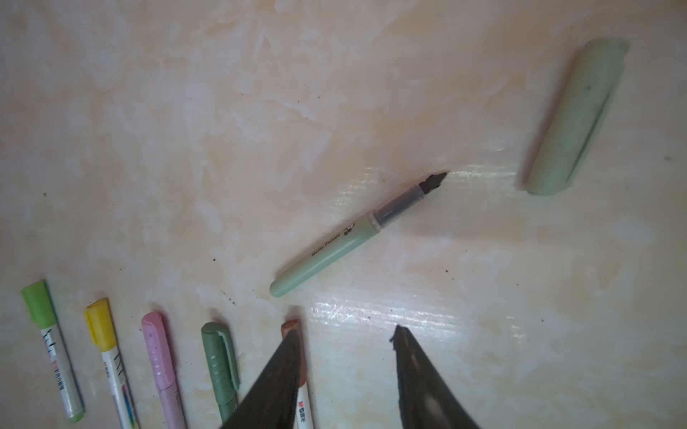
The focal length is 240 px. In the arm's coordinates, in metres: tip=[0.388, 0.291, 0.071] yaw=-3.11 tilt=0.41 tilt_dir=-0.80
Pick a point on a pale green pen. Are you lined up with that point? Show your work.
Pale green pen: pixel (334, 248)
Where the gripper would land: (368, 280)
Error right in the image ≈ -0.018 m
Error up in the image ≈ 0.021 m
Image right, in the arm's axes = (cos(yaw), sin(yaw)) = (cos(-3.11), sin(-3.11)) = (-1.000, -0.032)
Image up, in the arm's axes = (-sin(yaw), cos(yaw)) = (0.032, -1.000)
Move = error right × image right + error up × image up = -0.018 × (-1.000, -0.032) + 0.021 × (0.032, -1.000) = (0.019, -0.020) m
New position = tip + move = (0.388, 0.291) + (0.019, -0.020) = (0.407, 0.271) m
Distance to move = √(0.019² + (-0.020)²) = 0.028 m
Lined up (within 0.02 m)? 0.028 ≥ 0.02, so no
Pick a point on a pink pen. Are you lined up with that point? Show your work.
Pink pen: pixel (160, 368)
Where the gripper would land: (368, 280)
Error right in the image ≈ -0.164 m
Error up in the image ≈ -0.085 m
Image right, in the arm's axes = (cos(yaw), sin(yaw)) = (cos(-3.11), sin(-3.11)) = (-1.000, -0.032)
Image up, in the arm's axes = (-sin(yaw), cos(yaw)) = (0.032, -1.000)
Move = error right × image right + error up × image up = -0.164 × (-1.000, -0.032) + (-0.085) × (0.032, -1.000) = (0.161, 0.090) m
New position = tip + move = (0.388, 0.291) + (0.161, 0.090) = (0.549, 0.381) m
Distance to move = √(0.161² + 0.090²) = 0.184 m
Lined up (within 0.02 m)? 0.184 ≥ 0.02, so no
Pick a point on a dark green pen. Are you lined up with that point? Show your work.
Dark green pen: pixel (219, 368)
Where the gripper would land: (368, 280)
Error right in the image ≈ -0.106 m
Error up in the image ≈ -0.072 m
Image right, in the arm's axes = (cos(yaw), sin(yaw)) = (cos(-3.11), sin(-3.11)) = (-1.000, -0.032)
Image up, in the arm's axes = (-sin(yaw), cos(yaw)) = (0.032, -1.000)
Move = error right × image right + error up × image up = -0.106 × (-1.000, -0.032) + (-0.072) × (0.032, -1.000) = (0.104, 0.075) m
New position = tip + move = (0.388, 0.291) + (0.104, 0.075) = (0.492, 0.366) m
Distance to move = √(0.104² + 0.075²) = 0.128 m
Lined up (within 0.02 m)? 0.128 ≥ 0.02, so no
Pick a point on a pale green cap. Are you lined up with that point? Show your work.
Pale green cap: pixel (576, 118)
Where the gripper would land: (368, 280)
Error right in the image ≈ 0.086 m
Error up in the image ≈ 0.081 m
Image right, in the arm's axes = (cos(yaw), sin(yaw)) = (cos(-3.11), sin(-3.11)) = (-1.000, -0.032)
Image up, in the arm's axes = (-sin(yaw), cos(yaw)) = (0.032, -1.000)
Move = error right × image right + error up × image up = 0.086 × (-1.000, -0.032) + 0.081 × (0.032, -1.000) = (-0.083, -0.084) m
New position = tip + move = (0.388, 0.291) + (-0.083, -0.084) = (0.305, 0.207) m
Distance to move = √((-0.083)² + (-0.084)²) = 0.118 m
Lined up (within 0.02 m)? 0.118 ≥ 0.02, so no
